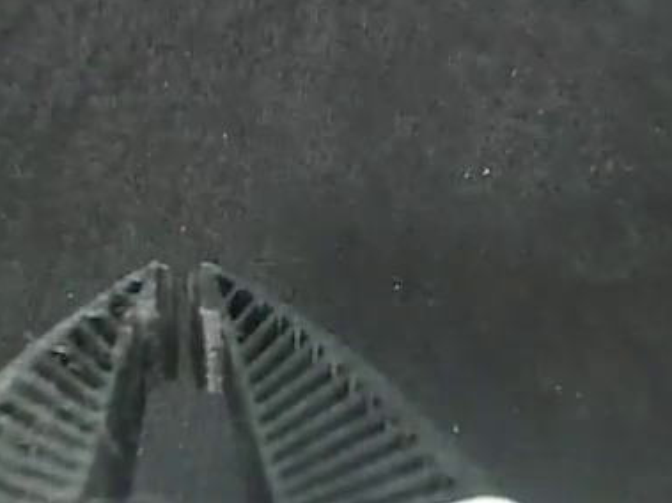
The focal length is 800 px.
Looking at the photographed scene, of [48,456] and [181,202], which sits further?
[181,202]

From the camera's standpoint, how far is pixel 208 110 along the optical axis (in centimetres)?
17.6

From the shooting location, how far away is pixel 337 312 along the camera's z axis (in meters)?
0.181

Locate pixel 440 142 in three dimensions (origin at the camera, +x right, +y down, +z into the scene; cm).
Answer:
(2.4, -2.5, 18.6)

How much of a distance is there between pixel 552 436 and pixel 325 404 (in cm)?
10.1

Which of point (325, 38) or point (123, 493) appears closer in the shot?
point (123, 493)

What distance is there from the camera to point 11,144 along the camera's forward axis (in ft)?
0.549

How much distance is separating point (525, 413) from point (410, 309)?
0.112 ft

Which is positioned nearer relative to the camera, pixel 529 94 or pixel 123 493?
pixel 123 493

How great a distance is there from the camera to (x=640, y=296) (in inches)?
7.63

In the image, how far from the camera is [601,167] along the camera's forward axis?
0.632 ft

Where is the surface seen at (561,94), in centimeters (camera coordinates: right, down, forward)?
(5.2, -3.6, 19.1)

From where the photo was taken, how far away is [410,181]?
0.605 ft

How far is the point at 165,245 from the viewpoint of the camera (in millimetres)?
174

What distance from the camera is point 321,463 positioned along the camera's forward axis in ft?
0.309

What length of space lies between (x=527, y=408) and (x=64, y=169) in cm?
11.5

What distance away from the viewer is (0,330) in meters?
0.167

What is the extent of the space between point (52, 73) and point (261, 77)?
0.153ft

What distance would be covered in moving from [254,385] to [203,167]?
80mm

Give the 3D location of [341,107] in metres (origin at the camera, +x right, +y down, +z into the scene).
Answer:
(0.001, -0.033, 0.182)

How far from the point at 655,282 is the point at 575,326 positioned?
0.070 feet
